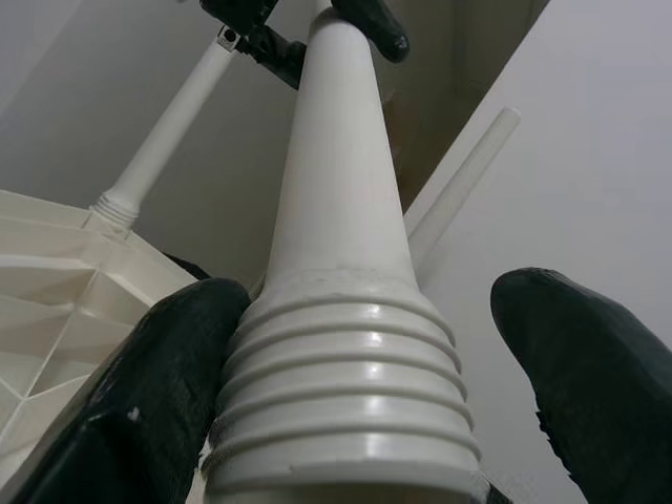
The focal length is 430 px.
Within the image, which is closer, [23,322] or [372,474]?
[372,474]

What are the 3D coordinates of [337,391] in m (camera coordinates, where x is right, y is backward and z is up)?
(0.000, -0.061, -0.021)

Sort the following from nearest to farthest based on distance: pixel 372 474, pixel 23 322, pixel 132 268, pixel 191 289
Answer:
pixel 372 474
pixel 191 289
pixel 23 322
pixel 132 268

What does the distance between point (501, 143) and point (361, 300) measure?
51.3 cm

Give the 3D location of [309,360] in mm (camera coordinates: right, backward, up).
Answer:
(-4, -64, -17)

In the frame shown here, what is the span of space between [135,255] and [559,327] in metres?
0.522

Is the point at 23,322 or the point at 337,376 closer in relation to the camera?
the point at 337,376

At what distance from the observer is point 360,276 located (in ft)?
0.246

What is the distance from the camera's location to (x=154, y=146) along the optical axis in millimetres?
516

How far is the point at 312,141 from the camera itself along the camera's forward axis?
12.3 cm

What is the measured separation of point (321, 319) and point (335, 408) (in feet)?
0.045

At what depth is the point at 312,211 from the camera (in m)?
0.098

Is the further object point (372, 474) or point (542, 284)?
point (542, 284)

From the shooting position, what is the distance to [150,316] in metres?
0.075

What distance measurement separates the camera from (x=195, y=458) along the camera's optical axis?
69 millimetres

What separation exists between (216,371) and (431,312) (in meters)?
0.040

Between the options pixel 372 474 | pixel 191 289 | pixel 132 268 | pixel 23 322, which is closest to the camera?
pixel 372 474

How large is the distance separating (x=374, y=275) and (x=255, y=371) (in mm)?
27

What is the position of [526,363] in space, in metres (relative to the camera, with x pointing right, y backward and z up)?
(0.039, -0.087, -0.024)

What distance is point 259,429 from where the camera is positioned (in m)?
0.061

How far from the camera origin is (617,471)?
6.3 cm

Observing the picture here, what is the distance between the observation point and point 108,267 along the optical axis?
0.479 m
